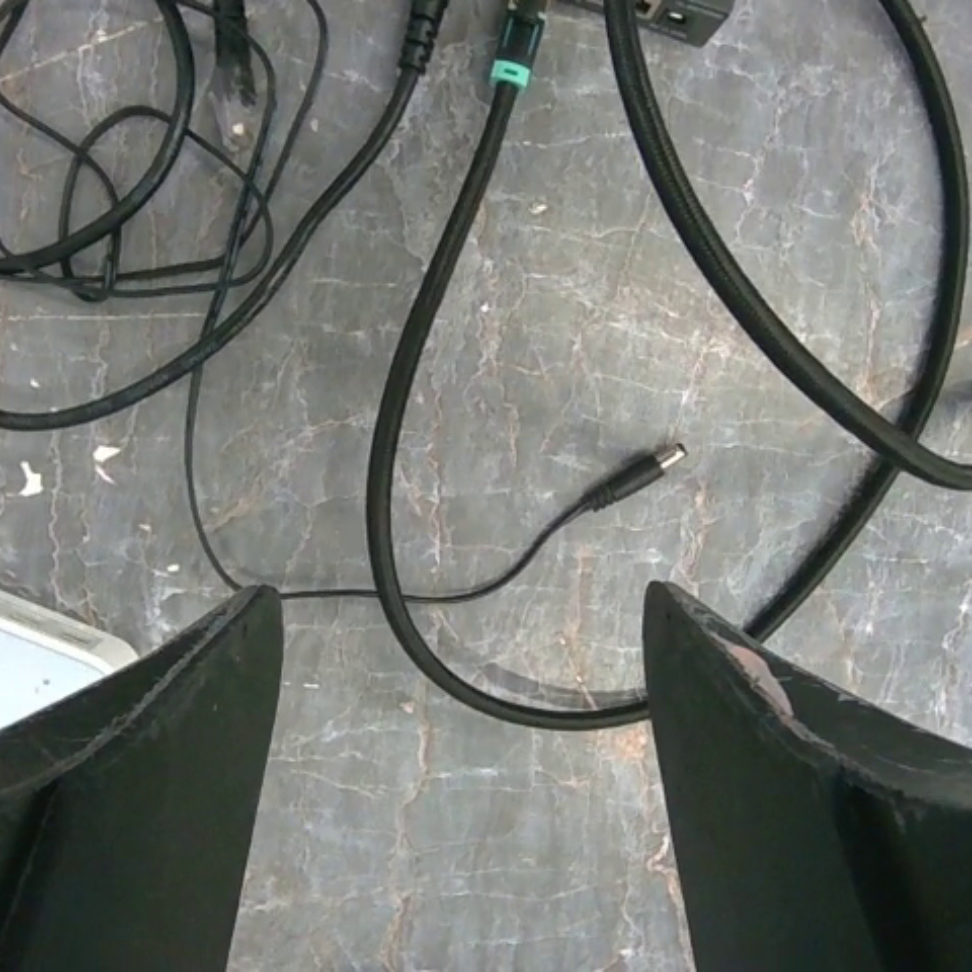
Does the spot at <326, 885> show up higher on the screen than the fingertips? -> No.
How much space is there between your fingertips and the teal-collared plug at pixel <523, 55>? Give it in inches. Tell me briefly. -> Measured from the fingertips, the teal-collared plug at pixel <523, 55> is 7.2 inches away.
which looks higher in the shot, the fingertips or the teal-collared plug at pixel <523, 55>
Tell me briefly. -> In the shot, the teal-collared plug at pixel <523, 55> appears higher than the fingertips.
